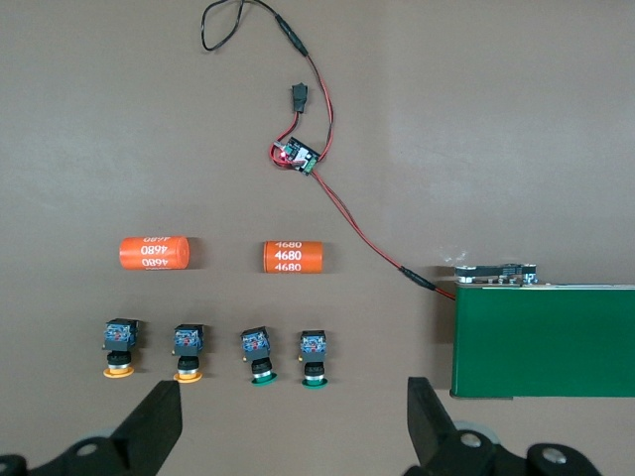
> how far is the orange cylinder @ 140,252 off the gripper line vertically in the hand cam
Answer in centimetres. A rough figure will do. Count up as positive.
+2
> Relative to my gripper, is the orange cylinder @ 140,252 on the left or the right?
left
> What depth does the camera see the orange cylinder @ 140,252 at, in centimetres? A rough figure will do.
51
